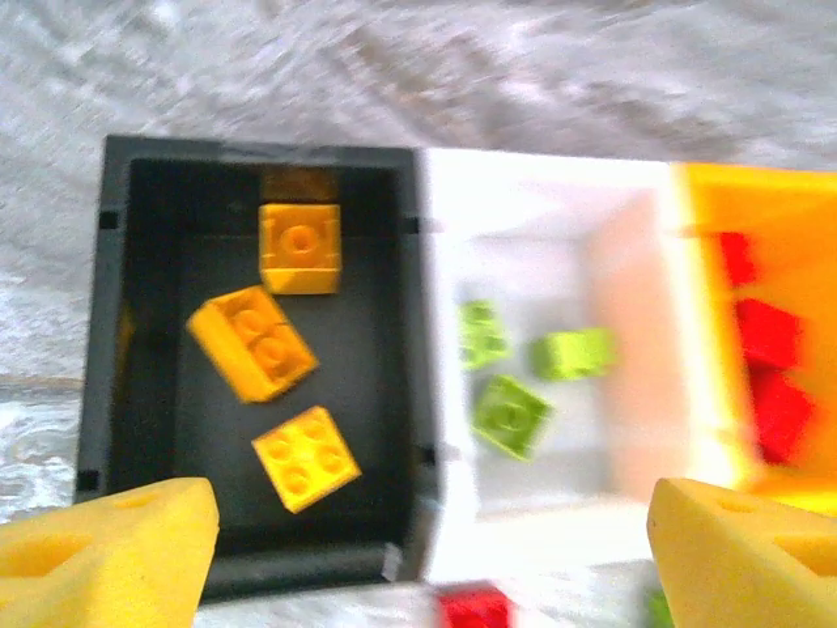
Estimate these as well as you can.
Which sideways error, left or right from the camera's view, does the gripper have when the orange-yellow lego at pixel [306, 458] is the reference?
Answer: right
A point further along the ray from the small red brick at pixel [772, 330] past the orange-yellow lego at pixel [306, 458] lies on which side of the orange-yellow lego at pixel [306, 458], left or right?
Answer: left
Reading the photo row by row from the top, which of the orange-yellow lego at pixel [306, 458] or the small red brick at pixel [772, 330] would you reach first?
Answer: the small red brick
